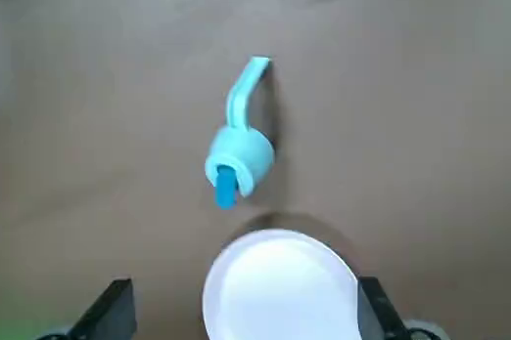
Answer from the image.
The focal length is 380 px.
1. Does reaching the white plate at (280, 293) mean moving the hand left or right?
right
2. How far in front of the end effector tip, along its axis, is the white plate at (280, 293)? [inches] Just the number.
9.9
